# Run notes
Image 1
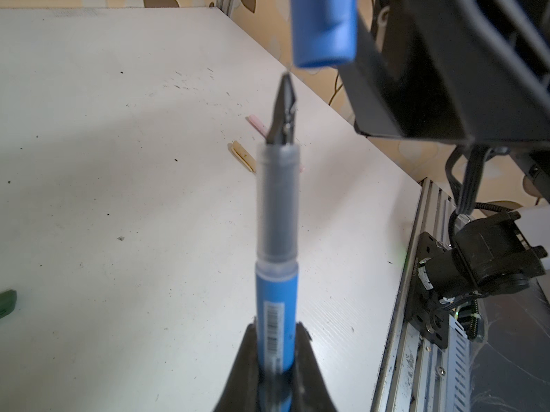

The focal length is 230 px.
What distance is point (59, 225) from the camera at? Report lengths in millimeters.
232

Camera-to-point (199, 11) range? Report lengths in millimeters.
584

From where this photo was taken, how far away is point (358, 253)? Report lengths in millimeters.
373

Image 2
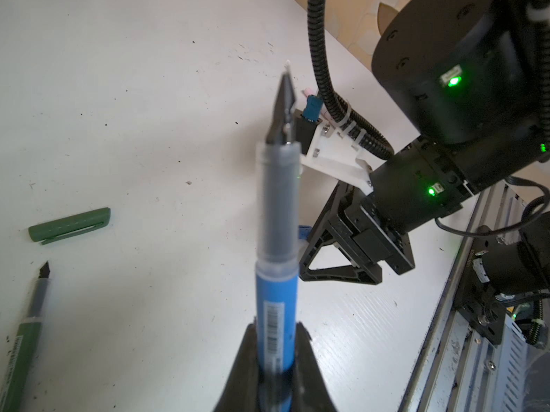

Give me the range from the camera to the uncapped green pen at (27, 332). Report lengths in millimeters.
170

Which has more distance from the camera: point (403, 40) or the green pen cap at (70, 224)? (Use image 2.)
green pen cap at (70, 224)

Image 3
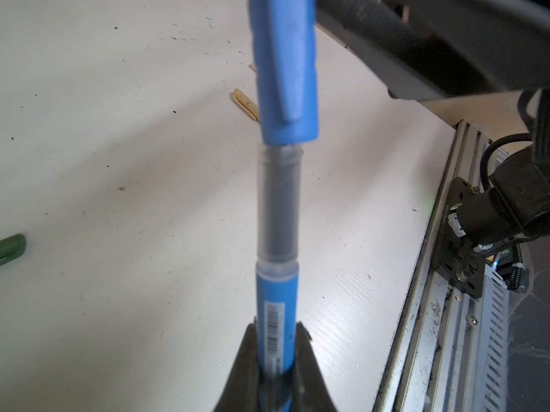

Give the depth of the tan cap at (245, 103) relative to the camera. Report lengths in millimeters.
346

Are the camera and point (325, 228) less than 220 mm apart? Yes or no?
no

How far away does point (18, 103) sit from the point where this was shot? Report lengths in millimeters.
258

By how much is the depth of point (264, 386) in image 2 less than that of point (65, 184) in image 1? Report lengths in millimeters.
182

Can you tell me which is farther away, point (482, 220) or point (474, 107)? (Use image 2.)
point (482, 220)

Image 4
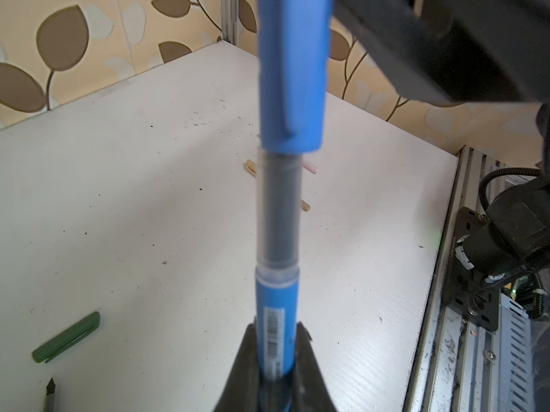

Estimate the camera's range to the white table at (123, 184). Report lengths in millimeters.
369

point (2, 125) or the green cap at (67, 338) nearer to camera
green cap at (67, 338)

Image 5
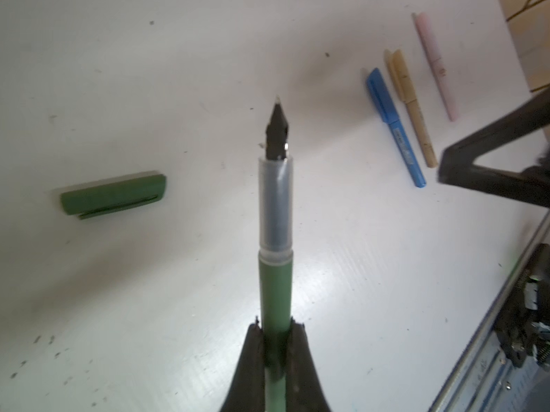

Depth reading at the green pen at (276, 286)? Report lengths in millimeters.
75

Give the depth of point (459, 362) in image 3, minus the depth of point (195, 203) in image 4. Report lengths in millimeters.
-110

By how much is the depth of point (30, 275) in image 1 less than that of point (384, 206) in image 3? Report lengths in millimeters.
136

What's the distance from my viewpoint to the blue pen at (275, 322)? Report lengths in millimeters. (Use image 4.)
63

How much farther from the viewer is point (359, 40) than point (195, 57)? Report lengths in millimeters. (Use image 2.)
241

